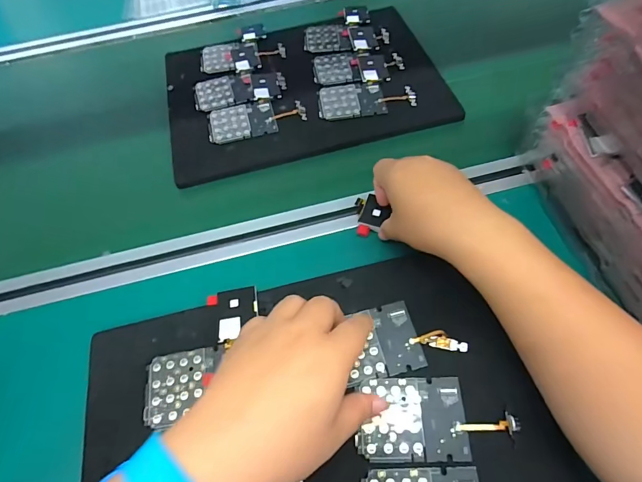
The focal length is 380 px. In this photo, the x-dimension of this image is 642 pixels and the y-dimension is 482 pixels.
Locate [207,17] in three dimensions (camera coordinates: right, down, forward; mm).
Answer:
(-192, -377, 643)

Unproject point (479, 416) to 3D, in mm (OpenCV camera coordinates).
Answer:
(117, 130, 281)

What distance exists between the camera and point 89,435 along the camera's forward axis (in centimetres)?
29.5

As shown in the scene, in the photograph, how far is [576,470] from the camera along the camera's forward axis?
256 mm

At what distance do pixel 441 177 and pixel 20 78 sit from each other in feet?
2.36

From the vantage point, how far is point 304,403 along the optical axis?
0.20 m

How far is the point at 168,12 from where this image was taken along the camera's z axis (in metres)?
0.65

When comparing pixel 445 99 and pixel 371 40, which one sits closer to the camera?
pixel 445 99

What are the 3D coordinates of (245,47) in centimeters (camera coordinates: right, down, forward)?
(-10.7, -27.4, 54.0)

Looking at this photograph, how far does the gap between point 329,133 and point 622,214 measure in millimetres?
296

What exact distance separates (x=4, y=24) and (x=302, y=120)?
3.285ft

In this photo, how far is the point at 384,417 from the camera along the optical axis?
0.932 ft

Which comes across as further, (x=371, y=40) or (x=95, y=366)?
(x=371, y=40)

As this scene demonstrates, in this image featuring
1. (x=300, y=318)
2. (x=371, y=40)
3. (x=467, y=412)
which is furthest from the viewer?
(x=371, y=40)

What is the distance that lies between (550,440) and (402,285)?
0.498ft

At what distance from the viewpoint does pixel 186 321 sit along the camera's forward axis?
0.34 meters

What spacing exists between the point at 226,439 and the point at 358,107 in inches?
15.39

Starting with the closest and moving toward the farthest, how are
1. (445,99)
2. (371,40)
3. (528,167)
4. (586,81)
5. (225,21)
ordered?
(586,81) → (528,167) → (445,99) → (371,40) → (225,21)

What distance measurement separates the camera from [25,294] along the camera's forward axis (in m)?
0.38

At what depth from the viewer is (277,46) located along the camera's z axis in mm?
541

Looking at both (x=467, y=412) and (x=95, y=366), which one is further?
(x=95, y=366)

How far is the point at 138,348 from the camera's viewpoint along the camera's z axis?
0.33 metres

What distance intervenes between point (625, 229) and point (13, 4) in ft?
4.41
